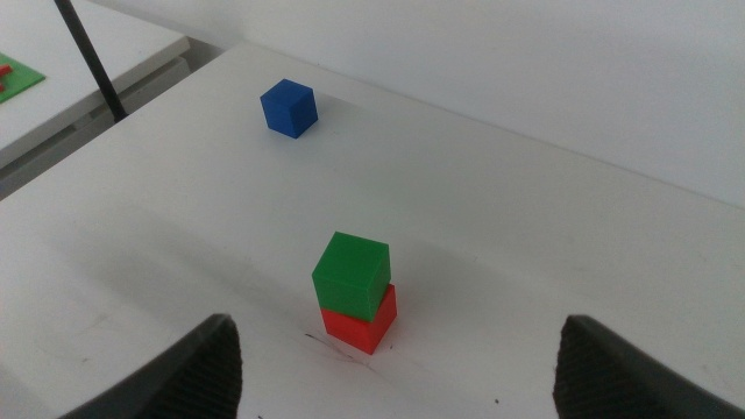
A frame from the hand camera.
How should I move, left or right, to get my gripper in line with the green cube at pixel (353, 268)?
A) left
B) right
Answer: A
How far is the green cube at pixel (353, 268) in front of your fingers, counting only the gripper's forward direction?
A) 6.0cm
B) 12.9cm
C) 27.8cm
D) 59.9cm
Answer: C
